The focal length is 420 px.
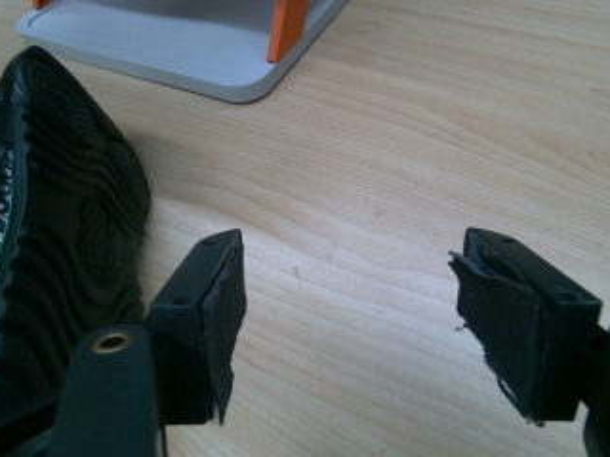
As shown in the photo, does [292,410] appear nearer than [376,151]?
Yes

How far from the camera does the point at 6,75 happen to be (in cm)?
16.5

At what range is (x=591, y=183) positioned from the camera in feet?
0.685

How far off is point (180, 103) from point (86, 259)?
0.155 meters

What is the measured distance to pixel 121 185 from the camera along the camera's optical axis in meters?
0.199

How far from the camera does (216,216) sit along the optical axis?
0.225 m

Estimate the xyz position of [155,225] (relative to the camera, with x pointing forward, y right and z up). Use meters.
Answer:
(0.226, -0.081, 0.002)

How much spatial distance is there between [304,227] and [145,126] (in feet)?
0.448

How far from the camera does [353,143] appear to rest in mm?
244

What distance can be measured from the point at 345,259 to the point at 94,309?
0.358ft

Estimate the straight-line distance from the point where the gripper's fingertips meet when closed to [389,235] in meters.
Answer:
0.099

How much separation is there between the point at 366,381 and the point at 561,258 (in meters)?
0.108

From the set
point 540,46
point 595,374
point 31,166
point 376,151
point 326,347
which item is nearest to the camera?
point 595,374

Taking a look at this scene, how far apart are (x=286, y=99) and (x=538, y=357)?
0.234 metres

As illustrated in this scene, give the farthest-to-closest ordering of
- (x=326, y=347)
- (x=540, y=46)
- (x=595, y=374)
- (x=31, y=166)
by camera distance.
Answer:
(x=540, y=46), (x=326, y=347), (x=31, y=166), (x=595, y=374)

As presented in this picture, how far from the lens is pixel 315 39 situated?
307 mm

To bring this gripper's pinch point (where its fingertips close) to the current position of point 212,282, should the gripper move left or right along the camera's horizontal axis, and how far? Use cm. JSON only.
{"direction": "left", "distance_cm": 3.0}

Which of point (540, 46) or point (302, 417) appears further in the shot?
point (540, 46)

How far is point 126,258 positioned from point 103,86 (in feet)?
0.581

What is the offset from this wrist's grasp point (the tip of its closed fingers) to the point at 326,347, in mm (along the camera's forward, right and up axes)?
(66, -3, -45)

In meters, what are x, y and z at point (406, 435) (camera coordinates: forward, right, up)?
(0.156, 0.039, -0.079)

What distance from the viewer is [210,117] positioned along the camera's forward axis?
0.271 metres

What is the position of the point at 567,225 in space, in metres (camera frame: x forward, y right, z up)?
(0.197, 0.128, 0.001)

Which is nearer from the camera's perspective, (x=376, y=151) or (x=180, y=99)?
(x=376, y=151)

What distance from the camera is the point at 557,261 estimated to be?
18.7cm

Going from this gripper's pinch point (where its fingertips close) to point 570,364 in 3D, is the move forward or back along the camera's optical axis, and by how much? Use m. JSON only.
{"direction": "back", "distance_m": 0.043}

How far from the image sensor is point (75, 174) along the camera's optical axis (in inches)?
6.59
